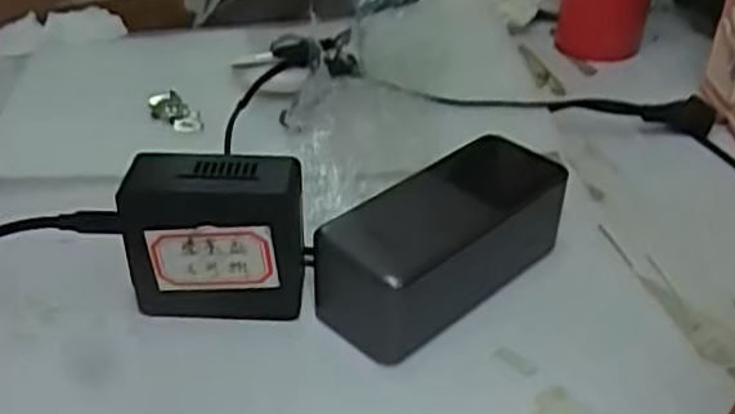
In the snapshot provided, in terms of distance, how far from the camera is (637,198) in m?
0.48

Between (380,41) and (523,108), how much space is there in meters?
0.14

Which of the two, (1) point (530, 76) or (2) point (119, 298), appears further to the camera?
(1) point (530, 76)

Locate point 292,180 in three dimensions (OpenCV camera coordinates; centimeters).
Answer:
(-3.3, -1.2, 35.5)

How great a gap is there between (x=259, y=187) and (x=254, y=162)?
27mm

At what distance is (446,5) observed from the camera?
0.69 metres

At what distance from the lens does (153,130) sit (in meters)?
0.56

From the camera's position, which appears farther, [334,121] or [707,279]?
[334,121]

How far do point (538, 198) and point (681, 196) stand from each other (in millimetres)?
139

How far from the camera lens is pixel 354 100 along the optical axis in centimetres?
51.0

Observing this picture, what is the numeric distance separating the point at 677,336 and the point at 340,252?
0.17 m

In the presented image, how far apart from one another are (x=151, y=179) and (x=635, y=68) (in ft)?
1.46

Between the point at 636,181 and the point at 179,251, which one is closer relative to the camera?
the point at 179,251

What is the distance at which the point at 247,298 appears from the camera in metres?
0.38

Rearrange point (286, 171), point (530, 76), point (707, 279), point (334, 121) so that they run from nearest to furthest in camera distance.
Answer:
1. point (286, 171)
2. point (707, 279)
3. point (334, 121)
4. point (530, 76)

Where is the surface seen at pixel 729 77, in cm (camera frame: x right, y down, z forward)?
(24.3, -8.7, 55.5)

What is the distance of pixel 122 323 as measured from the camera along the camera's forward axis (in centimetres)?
38.0

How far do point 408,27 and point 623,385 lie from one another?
0.38m

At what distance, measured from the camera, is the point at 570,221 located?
448 mm

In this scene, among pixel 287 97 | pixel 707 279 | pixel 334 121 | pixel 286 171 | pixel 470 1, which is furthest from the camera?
pixel 470 1

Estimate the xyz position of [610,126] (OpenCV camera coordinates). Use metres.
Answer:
(0.162, -0.054, 0.548)

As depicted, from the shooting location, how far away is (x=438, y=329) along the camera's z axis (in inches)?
14.89

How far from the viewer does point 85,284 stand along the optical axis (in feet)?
1.24
